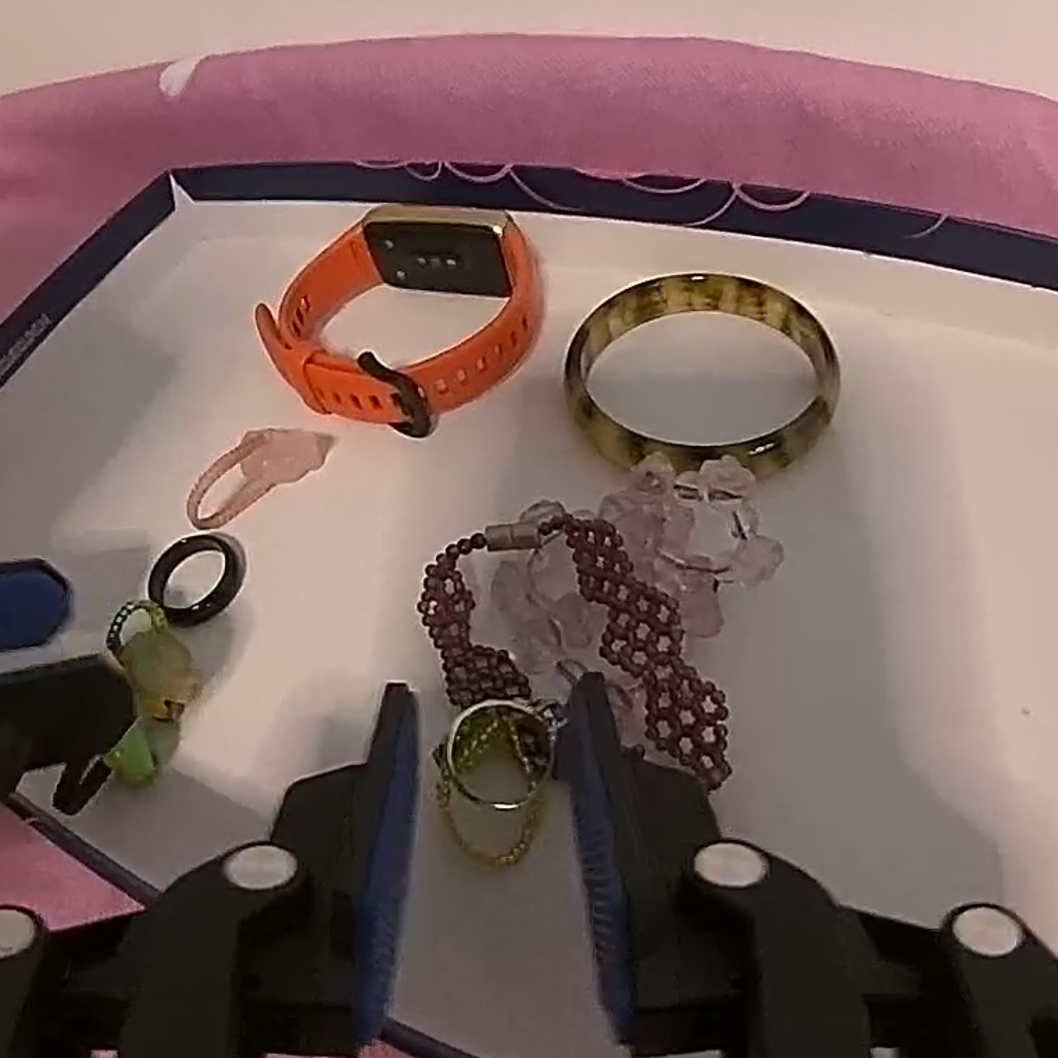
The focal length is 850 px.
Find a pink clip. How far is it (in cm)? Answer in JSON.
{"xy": [271, 456], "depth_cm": 18.9}
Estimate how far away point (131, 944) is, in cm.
7.1
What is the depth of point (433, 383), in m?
0.19
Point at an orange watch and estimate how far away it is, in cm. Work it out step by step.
Position in the image: (410, 249)
Edges: (307, 404), (518, 228)
Size in the image = √((518 - 307)² + (404 - 228)²) = 275 px
True size ≈ 6.7 cm
Distance = focal length · true size / size in the image = 850 · 6.7 / 275 = 20.7 cm
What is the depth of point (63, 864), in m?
0.14
